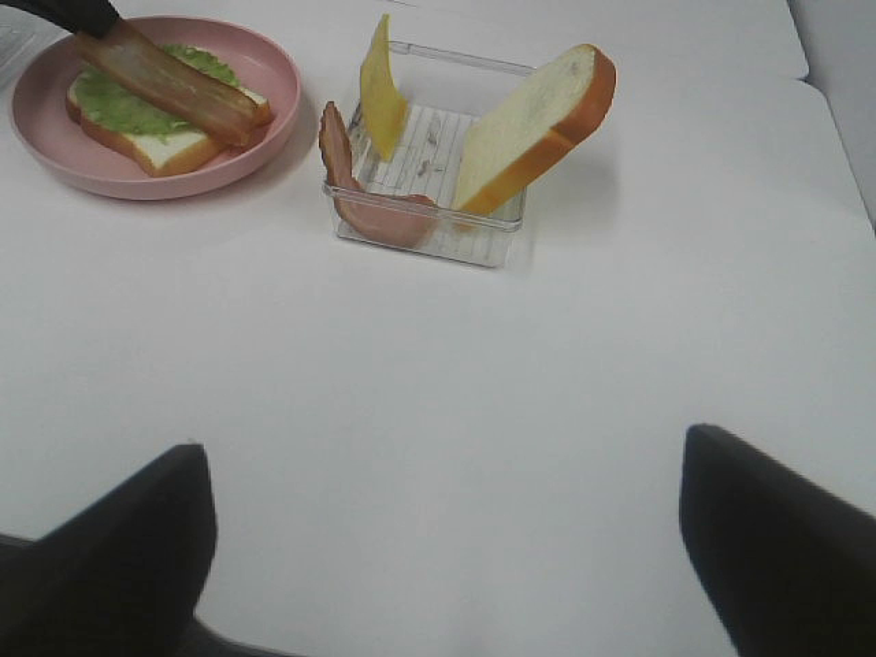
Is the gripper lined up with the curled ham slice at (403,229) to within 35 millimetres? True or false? False
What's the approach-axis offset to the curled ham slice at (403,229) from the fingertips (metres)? 0.35
